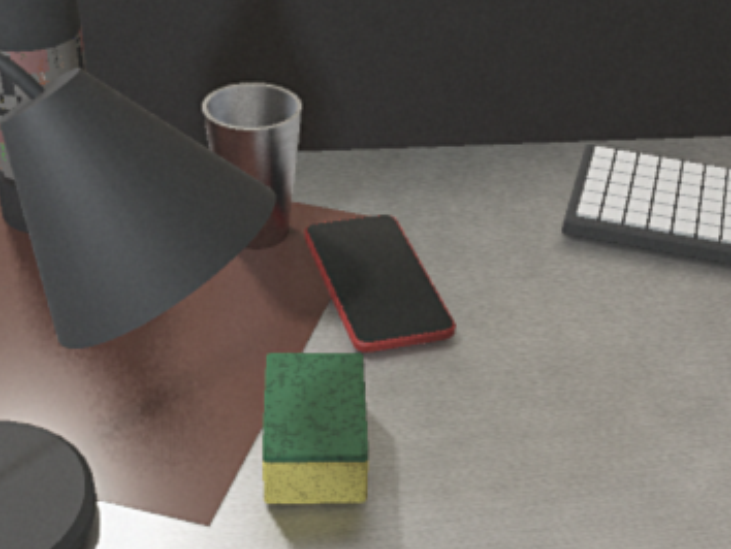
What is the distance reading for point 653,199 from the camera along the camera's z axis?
0.977 m

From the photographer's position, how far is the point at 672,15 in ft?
4.409

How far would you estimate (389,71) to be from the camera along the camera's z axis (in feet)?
4.399

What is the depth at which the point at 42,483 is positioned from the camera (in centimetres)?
69.9

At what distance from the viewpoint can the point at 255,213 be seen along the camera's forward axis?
1.698 feet

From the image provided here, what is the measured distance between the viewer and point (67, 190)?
49.7 centimetres

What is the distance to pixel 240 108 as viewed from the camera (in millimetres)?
916

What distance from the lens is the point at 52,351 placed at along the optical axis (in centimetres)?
82.2
